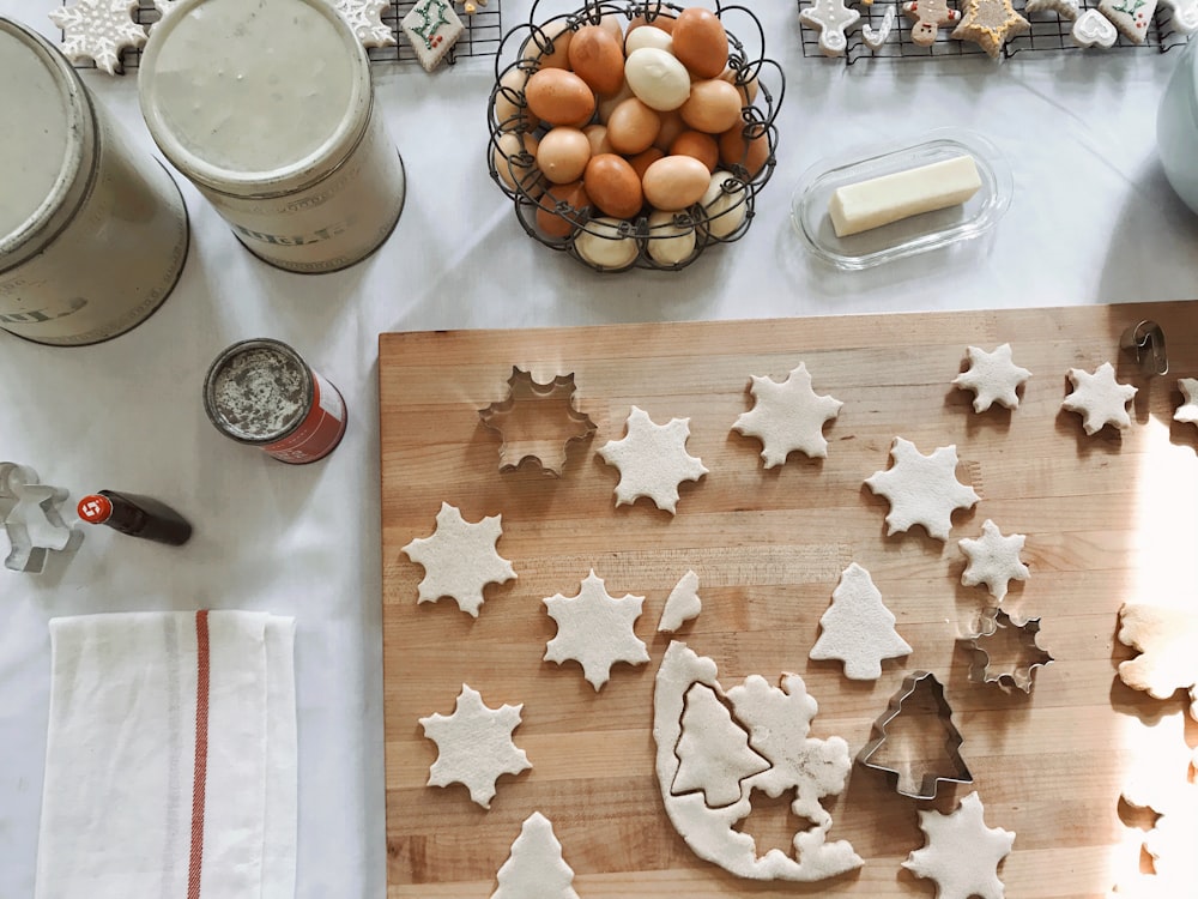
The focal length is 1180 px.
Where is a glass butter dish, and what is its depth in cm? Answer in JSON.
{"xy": [911, 227], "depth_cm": 95.0}
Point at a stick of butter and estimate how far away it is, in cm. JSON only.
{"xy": [902, 194], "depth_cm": 92.3}
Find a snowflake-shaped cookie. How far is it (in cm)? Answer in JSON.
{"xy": [475, 746], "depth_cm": 85.8}
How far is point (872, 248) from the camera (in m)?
0.95
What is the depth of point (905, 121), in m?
0.97
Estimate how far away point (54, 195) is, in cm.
74.7
